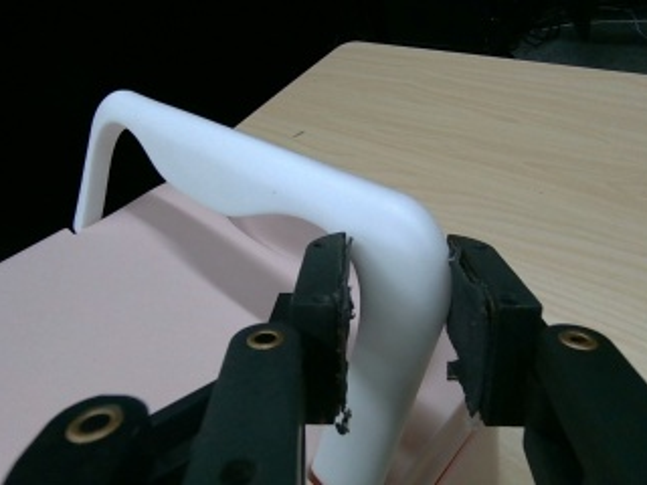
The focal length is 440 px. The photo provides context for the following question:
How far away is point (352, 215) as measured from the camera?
0.109 m

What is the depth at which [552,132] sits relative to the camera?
16.20 inches

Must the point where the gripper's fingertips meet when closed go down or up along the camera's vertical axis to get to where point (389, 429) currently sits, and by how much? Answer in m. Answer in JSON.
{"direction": "down", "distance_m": 0.041}

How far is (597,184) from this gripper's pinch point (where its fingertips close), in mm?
329

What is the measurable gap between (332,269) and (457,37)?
170.6 cm

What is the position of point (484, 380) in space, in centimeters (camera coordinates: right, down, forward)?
(2.8, 2.4, 7.5)

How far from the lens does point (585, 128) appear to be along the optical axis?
1.319 feet

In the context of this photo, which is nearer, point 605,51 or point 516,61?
point 516,61

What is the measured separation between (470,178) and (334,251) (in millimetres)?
345

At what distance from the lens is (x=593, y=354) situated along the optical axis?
0.063m

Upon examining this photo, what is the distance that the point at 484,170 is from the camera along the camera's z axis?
16.00 inches

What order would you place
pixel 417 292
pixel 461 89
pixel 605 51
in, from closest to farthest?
pixel 417 292, pixel 461 89, pixel 605 51

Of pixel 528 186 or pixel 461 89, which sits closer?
pixel 528 186

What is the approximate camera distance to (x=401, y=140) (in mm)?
475

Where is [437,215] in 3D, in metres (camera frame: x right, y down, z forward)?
(0.103, -0.024, 0.388)

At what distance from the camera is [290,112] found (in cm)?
59.2

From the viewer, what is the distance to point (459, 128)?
0.458m

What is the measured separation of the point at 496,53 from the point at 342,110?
139.0cm

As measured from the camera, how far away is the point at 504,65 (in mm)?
514

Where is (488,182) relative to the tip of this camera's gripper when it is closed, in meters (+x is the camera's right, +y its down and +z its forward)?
(0.134, -0.061, 0.283)

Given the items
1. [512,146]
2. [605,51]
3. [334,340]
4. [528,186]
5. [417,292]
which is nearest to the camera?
[334,340]

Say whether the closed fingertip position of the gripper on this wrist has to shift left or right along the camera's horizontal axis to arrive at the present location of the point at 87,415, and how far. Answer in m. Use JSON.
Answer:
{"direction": "left", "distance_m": 0.048}

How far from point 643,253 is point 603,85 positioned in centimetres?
22.6

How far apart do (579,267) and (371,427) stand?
270 millimetres

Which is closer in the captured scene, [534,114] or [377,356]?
[377,356]

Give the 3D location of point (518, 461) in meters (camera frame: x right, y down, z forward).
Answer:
(0.113, 0.127, 0.244)

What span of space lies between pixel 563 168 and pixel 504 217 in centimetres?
7.7
